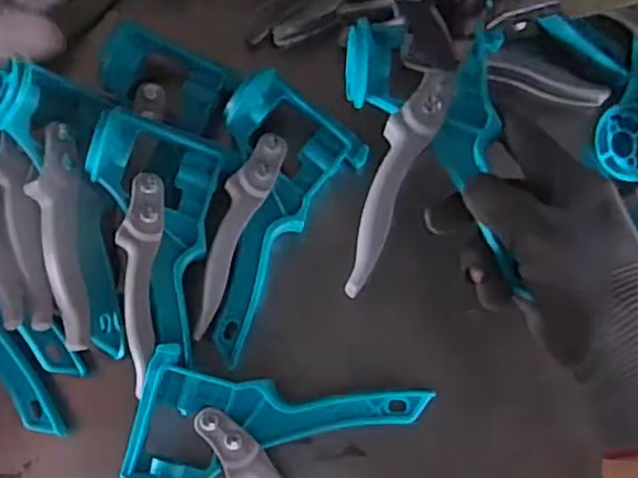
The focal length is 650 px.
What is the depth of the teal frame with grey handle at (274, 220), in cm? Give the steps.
Endpoints: (351, 132), (214, 348)
True span ~ 15.2 cm
Apparent span = sqrt((351 - 214)**2 + (348 - 132)**2) = 256 px
Distance = focal length * true span / apparent span = 650 * 15.2 / 256 = 38.6 cm
